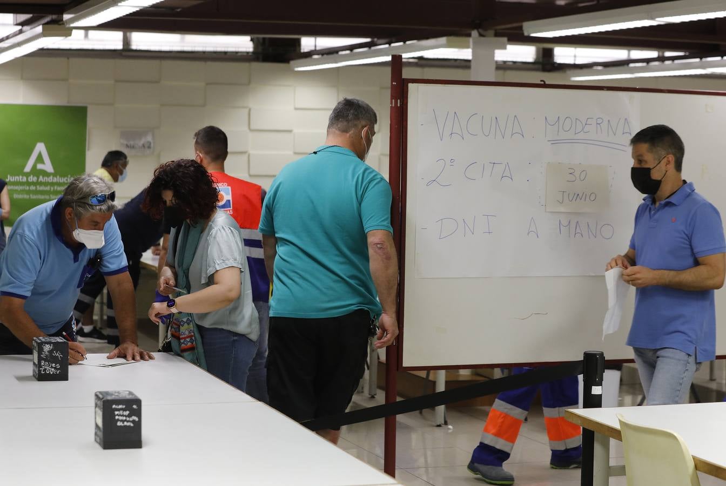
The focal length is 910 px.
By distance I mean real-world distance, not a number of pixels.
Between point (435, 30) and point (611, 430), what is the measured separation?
5.05 m

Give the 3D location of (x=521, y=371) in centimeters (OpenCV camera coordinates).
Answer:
(94, 76, 540)

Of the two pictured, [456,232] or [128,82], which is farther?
[128,82]

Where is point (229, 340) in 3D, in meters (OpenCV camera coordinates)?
(-0.50, 0.37, 3.43)

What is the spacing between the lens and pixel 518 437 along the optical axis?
550 cm

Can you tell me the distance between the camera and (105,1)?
5.13 metres

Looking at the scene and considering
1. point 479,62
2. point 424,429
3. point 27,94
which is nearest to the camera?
point 424,429

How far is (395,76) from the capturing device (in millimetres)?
3641

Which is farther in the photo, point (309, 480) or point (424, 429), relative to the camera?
point (424, 429)

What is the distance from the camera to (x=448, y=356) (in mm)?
3855

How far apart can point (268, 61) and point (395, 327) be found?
641cm

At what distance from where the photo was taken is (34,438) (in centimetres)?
223

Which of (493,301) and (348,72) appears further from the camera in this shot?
(348,72)

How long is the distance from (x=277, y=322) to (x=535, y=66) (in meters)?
7.39

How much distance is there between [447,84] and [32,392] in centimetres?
201

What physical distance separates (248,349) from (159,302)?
39cm

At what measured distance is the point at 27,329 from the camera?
327cm

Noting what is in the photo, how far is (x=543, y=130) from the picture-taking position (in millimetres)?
3910

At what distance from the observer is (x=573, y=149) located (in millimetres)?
3953

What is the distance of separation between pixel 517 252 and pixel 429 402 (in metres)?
0.86

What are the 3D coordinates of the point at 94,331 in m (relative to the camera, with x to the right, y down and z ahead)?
(-2.51, 0.83, 8.51)

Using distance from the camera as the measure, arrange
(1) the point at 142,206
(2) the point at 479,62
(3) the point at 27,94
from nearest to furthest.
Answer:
(1) the point at 142,206, (2) the point at 479,62, (3) the point at 27,94

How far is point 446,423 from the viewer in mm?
5840
